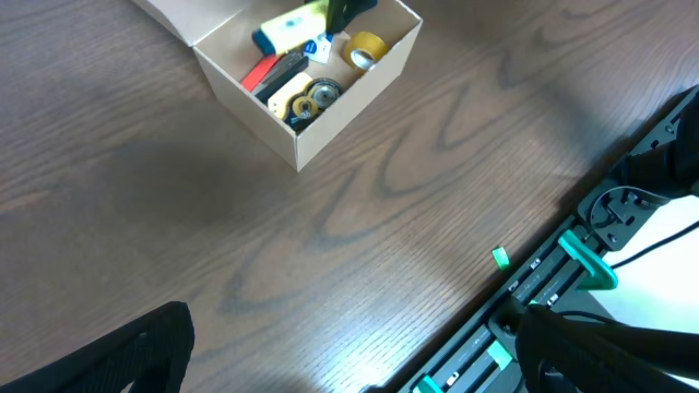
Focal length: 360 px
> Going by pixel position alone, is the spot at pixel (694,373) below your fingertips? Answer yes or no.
Yes.
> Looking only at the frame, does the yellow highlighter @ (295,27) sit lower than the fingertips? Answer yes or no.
No.
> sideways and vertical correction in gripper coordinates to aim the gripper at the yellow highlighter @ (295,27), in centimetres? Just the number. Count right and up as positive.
[-4.4, 7.0]
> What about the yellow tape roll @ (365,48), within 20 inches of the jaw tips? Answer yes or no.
Yes.
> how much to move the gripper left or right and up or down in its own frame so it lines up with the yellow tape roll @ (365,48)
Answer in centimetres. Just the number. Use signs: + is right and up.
[1.5, 4.6]
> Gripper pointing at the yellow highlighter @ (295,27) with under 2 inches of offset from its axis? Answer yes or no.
No.
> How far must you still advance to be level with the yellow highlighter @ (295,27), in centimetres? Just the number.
23.6
